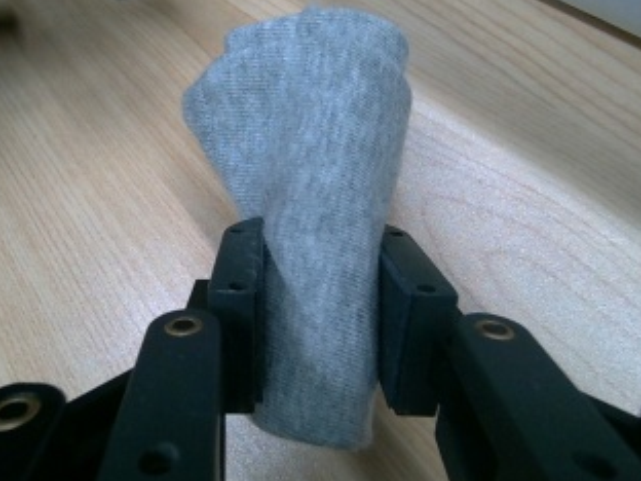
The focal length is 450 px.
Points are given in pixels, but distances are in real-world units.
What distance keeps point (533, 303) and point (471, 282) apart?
0.014m

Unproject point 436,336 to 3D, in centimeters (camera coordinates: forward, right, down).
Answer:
(7.3, 1.8, 1.5)

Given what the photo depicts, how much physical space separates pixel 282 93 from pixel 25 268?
0.366 feet

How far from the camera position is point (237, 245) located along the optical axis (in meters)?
0.084

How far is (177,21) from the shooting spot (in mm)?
167

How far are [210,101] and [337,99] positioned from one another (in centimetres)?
2.8

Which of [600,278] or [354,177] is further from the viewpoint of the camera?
[600,278]

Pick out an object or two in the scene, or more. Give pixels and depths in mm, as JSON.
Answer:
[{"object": "grey sock", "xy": [309, 202], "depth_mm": 79}]

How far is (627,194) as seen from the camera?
118mm

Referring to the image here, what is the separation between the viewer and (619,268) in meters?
0.112

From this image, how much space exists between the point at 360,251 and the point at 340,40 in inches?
1.53

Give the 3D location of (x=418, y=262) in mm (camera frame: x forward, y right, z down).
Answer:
(81, 17, 4)

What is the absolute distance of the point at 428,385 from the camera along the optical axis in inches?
2.95

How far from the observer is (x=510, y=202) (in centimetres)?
12.2

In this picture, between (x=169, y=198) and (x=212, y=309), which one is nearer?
(x=212, y=309)

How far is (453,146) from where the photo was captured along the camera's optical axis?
0.130 m

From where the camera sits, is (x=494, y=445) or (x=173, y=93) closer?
(x=494, y=445)

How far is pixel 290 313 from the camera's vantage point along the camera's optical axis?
0.077 meters
